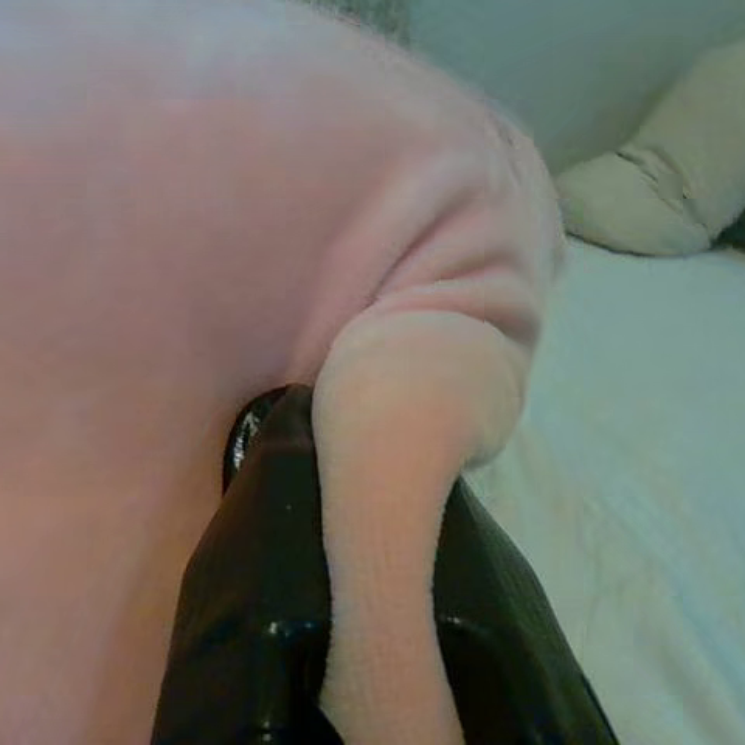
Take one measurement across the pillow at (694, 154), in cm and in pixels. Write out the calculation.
True size ≈ 18.5 cm
Edges: (657, 109), (742, 212)
Size in pixels = √((742 − 657)² + (212 − 109)²) = 134 px
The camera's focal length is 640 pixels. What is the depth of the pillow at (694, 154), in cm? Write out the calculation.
Depth = focal length × true size / size in pixels = 640 × 18.5 / 134 = 88.4 cm
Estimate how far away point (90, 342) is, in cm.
9.5
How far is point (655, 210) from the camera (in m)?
0.86
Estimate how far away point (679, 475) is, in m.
0.47
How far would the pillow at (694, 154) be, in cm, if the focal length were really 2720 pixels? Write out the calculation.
Depth = focal length × true size / size in pixels = 2720 × 18.5 / 134 = 375.5 cm
